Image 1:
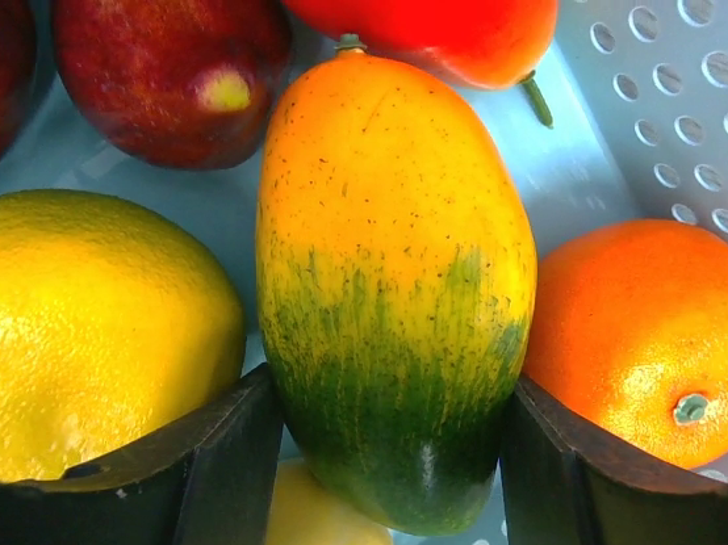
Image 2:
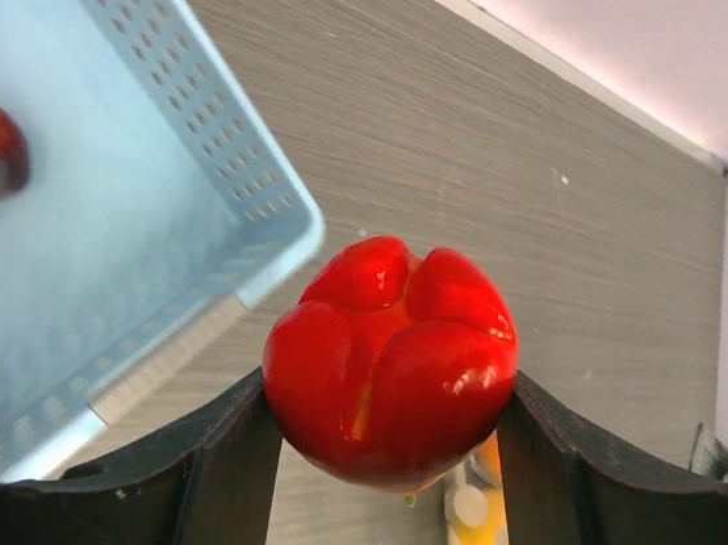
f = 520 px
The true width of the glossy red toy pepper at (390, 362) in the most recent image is 2.2 inches.
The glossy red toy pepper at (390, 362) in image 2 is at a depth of 4.3 inches.
